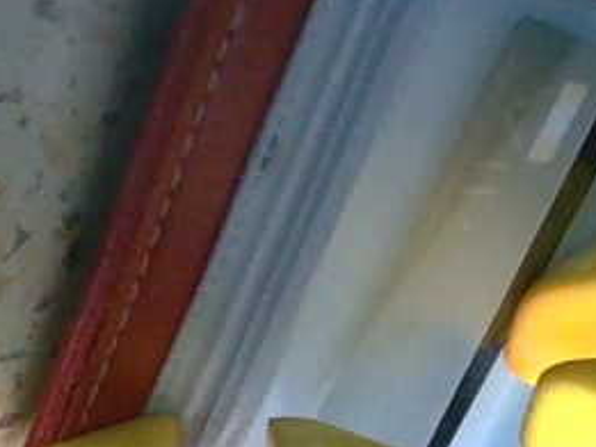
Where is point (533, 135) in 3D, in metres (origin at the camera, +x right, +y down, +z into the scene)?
(0.030, -0.011, 0.116)

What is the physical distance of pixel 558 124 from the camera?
0.392ft

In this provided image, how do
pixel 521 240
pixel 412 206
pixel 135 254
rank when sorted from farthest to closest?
pixel 521 240 > pixel 412 206 > pixel 135 254

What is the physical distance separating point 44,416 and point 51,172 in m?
0.024

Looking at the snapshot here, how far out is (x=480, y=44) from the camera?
96 millimetres

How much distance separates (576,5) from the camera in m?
0.108

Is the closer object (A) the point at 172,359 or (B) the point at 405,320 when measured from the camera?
(A) the point at 172,359

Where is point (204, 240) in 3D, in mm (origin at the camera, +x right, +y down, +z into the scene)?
(-9, 1, 81)

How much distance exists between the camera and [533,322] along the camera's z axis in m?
0.141

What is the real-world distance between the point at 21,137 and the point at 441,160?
0.050 meters

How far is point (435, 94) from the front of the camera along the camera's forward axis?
3.70 inches

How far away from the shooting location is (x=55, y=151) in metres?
0.073

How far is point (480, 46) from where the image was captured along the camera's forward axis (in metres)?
0.096

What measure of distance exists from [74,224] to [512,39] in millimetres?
53

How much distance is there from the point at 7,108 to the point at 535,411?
0.085m

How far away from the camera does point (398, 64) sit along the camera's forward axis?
8.7 centimetres

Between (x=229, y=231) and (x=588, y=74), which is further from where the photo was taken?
(x=588, y=74)

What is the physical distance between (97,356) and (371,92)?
0.035 m

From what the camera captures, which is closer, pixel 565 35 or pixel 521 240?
pixel 565 35

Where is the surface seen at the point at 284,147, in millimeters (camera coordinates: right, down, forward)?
(-1, -7, 81)

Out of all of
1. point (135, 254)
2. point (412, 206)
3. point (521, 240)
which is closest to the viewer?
point (135, 254)

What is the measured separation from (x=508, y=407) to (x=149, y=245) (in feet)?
0.330

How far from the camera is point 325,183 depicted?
0.088m
